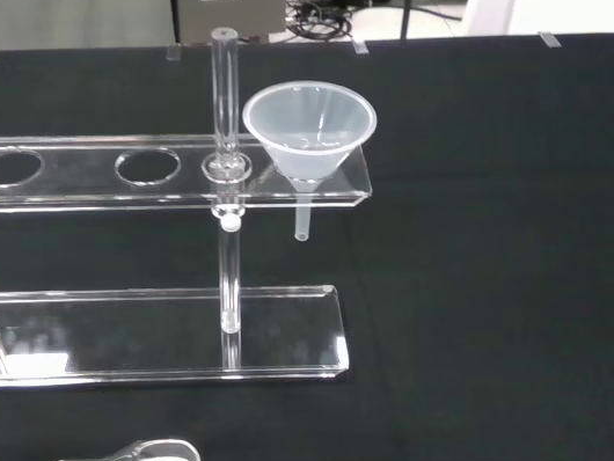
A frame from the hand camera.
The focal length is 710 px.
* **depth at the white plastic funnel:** 518 mm.
